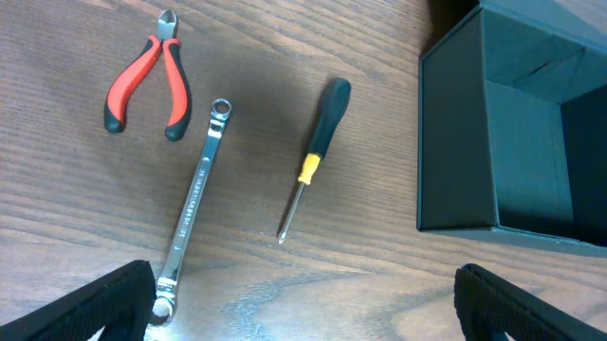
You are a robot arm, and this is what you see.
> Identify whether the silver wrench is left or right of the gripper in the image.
Left.
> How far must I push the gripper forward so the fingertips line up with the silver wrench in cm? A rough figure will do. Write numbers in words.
Seven centimetres.
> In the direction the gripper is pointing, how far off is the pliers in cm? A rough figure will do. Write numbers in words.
Sixteen centimetres.
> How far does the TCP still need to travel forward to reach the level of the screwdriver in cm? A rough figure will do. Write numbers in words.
Nineteen centimetres.
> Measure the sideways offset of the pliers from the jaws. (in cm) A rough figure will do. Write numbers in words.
Thirteen centimetres left.
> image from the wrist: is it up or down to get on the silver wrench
Down.
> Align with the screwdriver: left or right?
Right.
